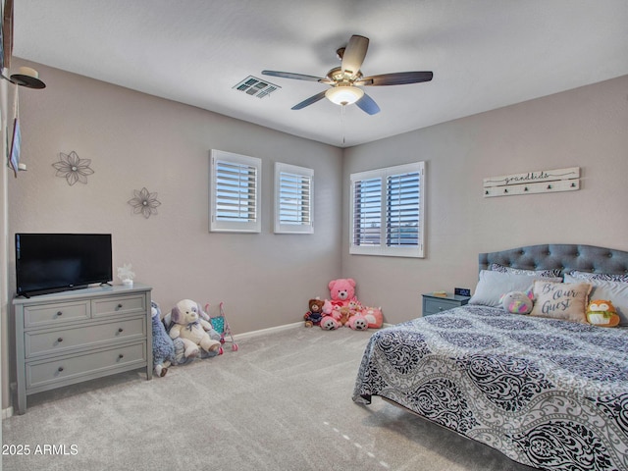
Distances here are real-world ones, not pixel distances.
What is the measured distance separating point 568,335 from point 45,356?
3.80 m

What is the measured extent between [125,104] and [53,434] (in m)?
2.84

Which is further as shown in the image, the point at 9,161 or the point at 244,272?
the point at 244,272

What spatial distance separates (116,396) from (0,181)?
179 cm

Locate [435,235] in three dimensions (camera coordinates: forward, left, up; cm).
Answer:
(450, -154, -1)

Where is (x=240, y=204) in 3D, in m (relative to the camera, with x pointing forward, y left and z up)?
(4.36, 0.90, 0.38)

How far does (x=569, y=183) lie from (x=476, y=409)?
101 inches

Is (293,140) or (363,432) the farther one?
(293,140)

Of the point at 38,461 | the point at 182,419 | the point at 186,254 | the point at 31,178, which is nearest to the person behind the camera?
the point at 38,461

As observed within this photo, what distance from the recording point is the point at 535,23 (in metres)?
2.40

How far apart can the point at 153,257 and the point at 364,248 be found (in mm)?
2914

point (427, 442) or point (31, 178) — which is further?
point (31, 178)

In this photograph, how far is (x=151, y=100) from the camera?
144 inches

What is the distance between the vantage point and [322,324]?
15.7 feet

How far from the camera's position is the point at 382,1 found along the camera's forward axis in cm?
221

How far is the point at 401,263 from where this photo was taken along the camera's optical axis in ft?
15.9

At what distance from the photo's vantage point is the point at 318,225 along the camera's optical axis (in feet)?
17.5

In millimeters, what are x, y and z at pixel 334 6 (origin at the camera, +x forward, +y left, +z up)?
(2248, -128, 1453)

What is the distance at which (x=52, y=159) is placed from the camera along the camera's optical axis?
3.07m

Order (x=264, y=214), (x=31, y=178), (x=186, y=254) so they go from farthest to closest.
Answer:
1. (x=264, y=214)
2. (x=186, y=254)
3. (x=31, y=178)

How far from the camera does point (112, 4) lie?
2.28 m

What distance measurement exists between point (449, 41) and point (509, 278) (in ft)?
7.39

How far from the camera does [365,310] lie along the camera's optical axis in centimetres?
500
